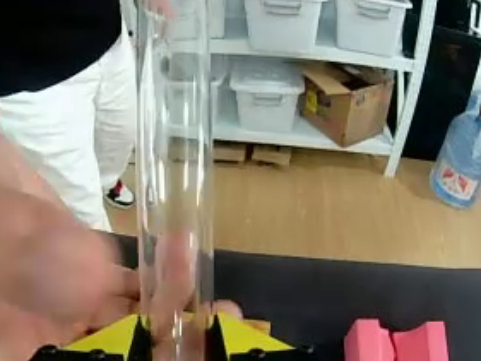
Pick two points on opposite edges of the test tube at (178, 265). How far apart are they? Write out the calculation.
Real size ≈ 2.0 cm
Edge pixels: (139, 265), (211, 265)
Size in the image = 211 - 139 = 72 px
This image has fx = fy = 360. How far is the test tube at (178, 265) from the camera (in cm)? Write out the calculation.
Depth = focal length * real size / size in the image = 360 * 2.0 / 72 = 10.0 cm
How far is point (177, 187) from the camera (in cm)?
9.7
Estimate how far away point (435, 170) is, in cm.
140.0
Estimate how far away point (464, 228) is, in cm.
123.6
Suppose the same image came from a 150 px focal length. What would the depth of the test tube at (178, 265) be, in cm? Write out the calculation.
Depth = focal length * real size / size in the image = 150 * 2.0 / 72 = 4.2 cm
